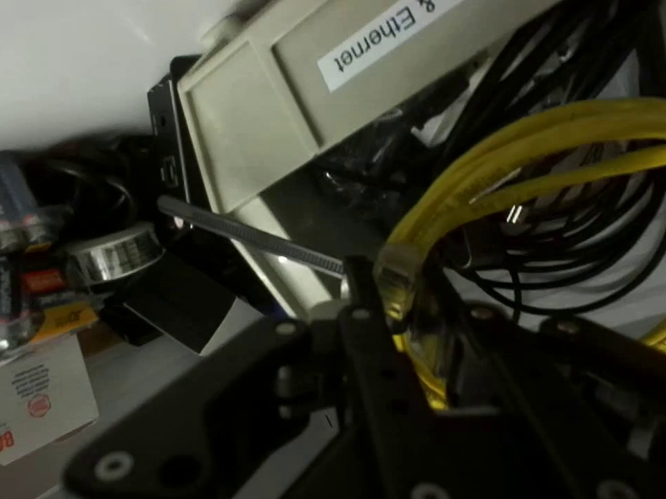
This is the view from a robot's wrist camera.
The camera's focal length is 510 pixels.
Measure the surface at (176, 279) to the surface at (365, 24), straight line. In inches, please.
~8.5 inches
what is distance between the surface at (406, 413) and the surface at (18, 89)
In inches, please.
~8.8 inches
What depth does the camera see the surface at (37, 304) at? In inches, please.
~9.9 inches
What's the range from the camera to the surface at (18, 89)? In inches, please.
~8.6 inches
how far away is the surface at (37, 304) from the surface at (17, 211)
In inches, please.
~1.9 inches
